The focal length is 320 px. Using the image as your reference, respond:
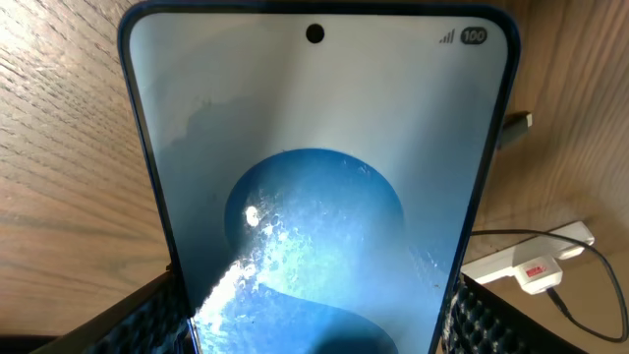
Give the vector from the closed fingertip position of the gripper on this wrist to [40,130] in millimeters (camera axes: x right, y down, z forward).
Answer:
(-103, -51, 23)

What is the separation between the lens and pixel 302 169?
71 millimetres

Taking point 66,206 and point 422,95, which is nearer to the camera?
point 422,95

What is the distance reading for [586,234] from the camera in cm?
39.9

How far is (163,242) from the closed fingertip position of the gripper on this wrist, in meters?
0.148

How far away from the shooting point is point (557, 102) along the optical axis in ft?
0.594

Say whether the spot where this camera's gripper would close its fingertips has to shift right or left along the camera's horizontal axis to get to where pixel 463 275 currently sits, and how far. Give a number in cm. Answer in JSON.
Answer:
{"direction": "right", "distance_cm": 4.3}

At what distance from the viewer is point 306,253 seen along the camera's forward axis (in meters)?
0.080

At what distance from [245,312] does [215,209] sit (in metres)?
0.034

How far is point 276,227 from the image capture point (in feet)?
0.252

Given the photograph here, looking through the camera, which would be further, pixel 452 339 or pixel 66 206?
pixel 66 206

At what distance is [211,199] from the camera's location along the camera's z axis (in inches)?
2.94

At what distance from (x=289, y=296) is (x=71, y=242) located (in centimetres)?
16.4

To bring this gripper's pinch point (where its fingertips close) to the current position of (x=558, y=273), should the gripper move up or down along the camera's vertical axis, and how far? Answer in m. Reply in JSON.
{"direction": "down", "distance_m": 0.083}

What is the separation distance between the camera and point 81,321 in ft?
0.935

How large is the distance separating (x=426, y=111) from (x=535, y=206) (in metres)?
0.324

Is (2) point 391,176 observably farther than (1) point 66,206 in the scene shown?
No

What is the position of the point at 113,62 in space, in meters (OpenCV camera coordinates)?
(-0.067, -0.038, 0.104)

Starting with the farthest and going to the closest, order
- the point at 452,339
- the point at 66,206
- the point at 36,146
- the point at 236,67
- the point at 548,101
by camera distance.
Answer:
the point at 548,101 > the point at 66,206 > the point at 36,146 > the point at 452,339 > the point at 236,67

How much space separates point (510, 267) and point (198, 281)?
0.449 meters

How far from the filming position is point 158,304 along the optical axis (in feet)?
0.270

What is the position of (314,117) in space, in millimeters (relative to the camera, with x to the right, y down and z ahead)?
(0, -12, 66)

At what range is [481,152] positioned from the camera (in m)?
0.068

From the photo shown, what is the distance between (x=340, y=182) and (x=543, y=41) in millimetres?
133

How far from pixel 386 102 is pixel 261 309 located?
0.213 ft

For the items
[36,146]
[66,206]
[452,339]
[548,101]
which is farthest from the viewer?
[548,101]

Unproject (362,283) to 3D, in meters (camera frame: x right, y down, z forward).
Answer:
(0.012, 0.028, 0.083)
